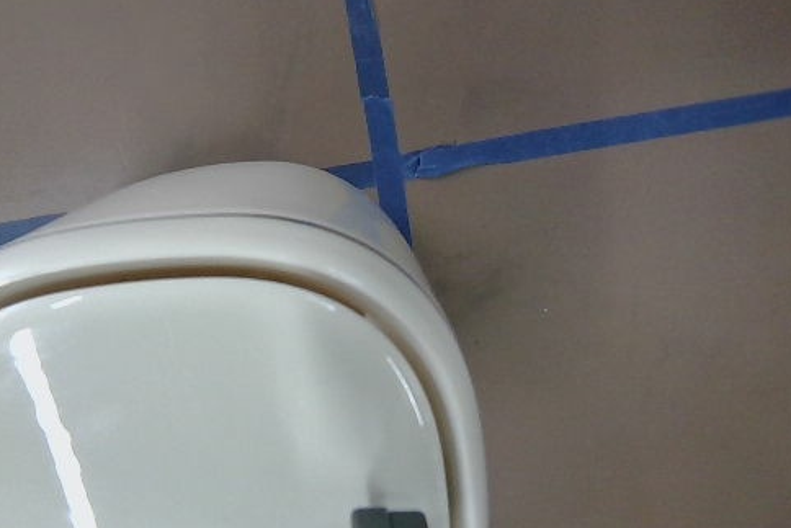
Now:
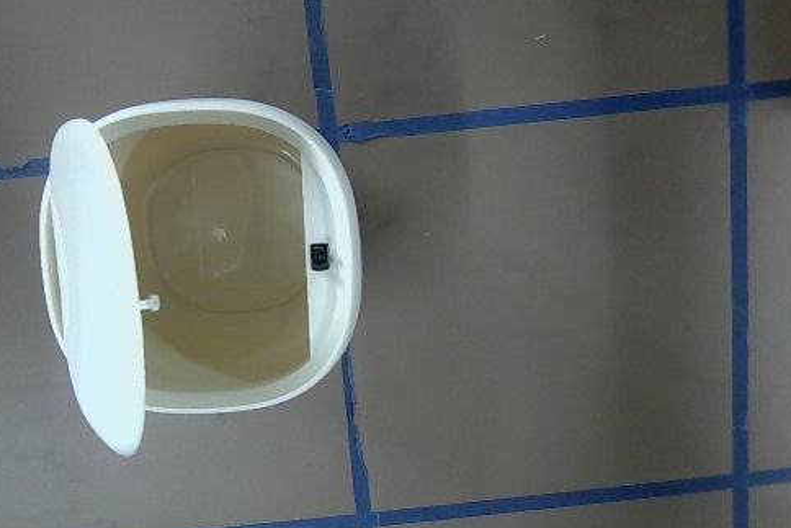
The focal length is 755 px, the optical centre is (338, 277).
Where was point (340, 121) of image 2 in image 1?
[405, 147]
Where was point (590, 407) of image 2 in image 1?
out of view
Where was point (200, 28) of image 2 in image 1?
[169, 11]
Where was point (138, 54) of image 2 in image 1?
[74, 61]
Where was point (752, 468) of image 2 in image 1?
out of view
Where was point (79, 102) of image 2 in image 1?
out of view
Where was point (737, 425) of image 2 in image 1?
out of view
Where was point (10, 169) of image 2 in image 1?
out of view
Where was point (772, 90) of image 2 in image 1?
out of view
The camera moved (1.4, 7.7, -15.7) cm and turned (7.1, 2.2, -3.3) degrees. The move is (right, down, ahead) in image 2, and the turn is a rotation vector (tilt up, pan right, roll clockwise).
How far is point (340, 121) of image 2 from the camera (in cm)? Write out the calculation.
In image 1: (405, 147)
Lens distortion: small
Without the rotation = (405, 147) rotated by (-7.1, -2.2, 3.3) degrees = (380, 245)
Parallax in y = 245 - 121 = 124 px
Pixels from centre = 245 - 277 = -32 px
Depth = (focal length * move down - pixels from centre * move ahead) / parallax = (755 * 7.7 - (-32) * (-15.7)) / 124 = (5813.5 - 502.4) / 124 = 5311.1 / 124 = 42.8 cm
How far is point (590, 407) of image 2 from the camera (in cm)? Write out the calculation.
In image 1: out of view, so can't triangulate
Estimated depth ≈ 46.3 cm
